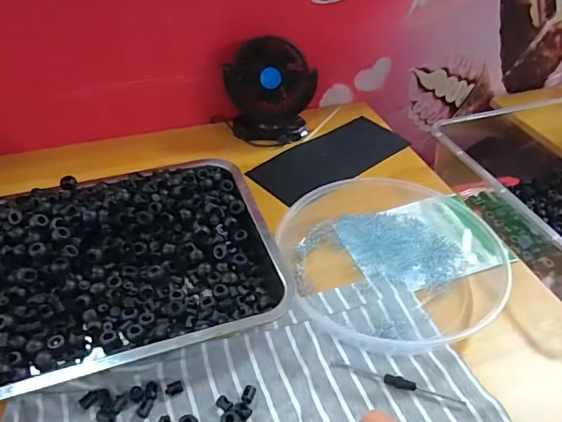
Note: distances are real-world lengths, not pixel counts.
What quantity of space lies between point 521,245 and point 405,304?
0.264 meters

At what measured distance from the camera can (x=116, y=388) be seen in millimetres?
393

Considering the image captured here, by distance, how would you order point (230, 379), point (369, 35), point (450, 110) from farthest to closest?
point (450, 110) → point (369, 35) → point (230, 379)

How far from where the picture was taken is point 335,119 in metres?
0.731

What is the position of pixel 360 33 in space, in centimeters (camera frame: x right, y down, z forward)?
(12.1, -27.0, 71.1)

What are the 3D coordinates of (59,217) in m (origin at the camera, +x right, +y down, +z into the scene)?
(-0.220, 0.007, 0.461)

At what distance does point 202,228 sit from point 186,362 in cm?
13.4

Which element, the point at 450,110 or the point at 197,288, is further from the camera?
the point at 450,110

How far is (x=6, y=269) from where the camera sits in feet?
1.411

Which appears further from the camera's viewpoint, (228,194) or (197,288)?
(228,194)

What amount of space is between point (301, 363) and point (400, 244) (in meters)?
0.186

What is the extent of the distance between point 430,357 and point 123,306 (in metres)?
0.288

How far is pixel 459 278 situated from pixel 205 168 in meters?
0.311

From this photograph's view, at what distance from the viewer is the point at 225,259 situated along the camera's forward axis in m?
0.474

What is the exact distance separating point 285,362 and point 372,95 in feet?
1.691

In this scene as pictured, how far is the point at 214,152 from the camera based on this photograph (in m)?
0.666

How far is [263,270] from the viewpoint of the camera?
475mm

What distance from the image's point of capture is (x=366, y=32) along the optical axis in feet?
2.337

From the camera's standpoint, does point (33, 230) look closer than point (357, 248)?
Yes

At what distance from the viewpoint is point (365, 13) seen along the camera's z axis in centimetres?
69.0

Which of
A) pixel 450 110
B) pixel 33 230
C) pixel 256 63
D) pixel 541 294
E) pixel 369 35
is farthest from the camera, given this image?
pixel 450 110

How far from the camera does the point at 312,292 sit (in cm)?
48.1

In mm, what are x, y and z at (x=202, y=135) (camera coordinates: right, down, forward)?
(-119, -113, 702)
